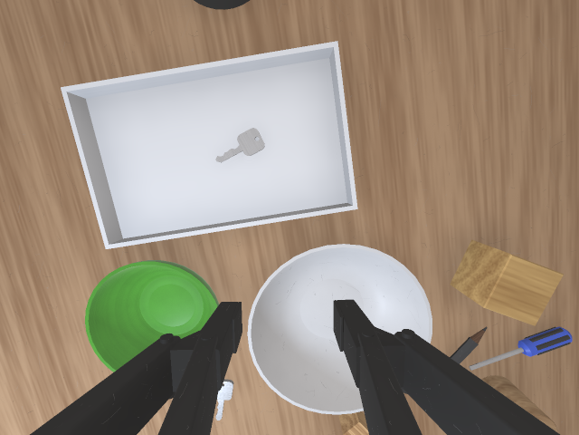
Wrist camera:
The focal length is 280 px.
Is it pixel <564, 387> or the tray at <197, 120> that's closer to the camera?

the tray at <197, 120>

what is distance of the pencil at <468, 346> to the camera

approximately 29.0 cm

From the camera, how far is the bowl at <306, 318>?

approximately 28.7 cm

